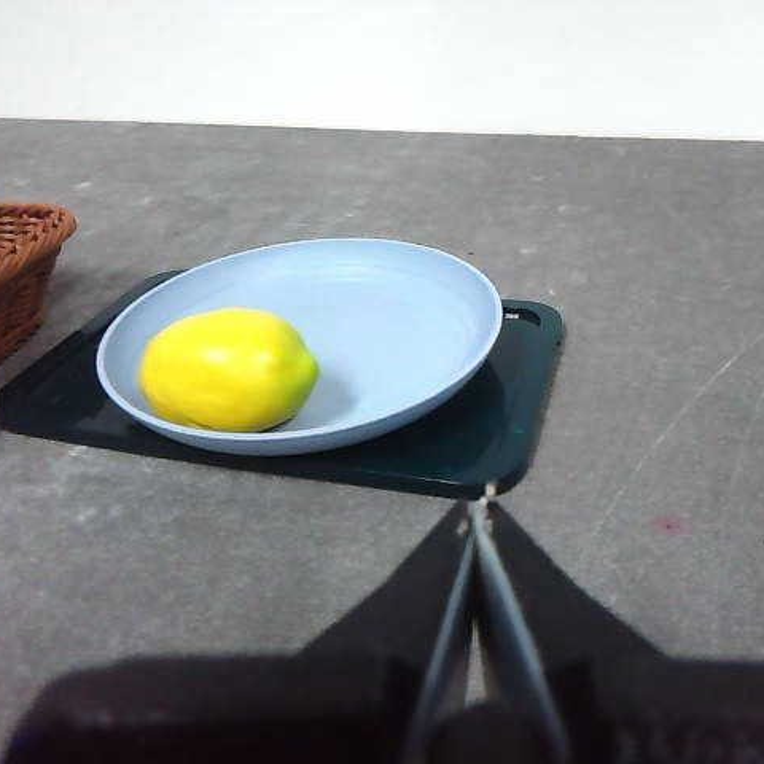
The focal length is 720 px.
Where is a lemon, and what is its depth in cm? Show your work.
Position in the image: (234, 370)
Edges: (139, 369), (317, 369)
Size in pixels = 317 − 139 = 178 px
True size ≈ 7.6 cm
Distance from the camera = focal length × true size / size in pixels = 720 × 7.6 / 178 = 30.7 cm
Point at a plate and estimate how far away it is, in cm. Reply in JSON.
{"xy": [397, 319], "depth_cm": 40.4}
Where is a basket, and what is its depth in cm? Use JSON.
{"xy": [15, 282], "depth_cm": 37.9}
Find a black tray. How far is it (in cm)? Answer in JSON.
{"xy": [475, 441], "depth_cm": 32.4}
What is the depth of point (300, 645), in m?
0.247
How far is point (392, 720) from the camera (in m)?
0.061
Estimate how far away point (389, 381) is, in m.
0.360
